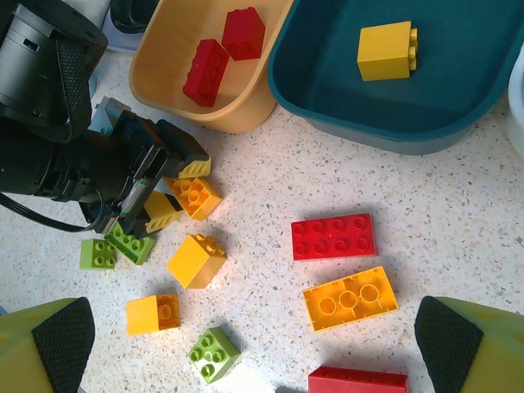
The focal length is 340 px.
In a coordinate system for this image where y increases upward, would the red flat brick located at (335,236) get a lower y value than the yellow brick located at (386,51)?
yes
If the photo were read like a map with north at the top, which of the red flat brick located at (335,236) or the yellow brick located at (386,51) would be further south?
the red flat brick
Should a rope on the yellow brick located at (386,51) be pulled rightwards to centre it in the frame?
no
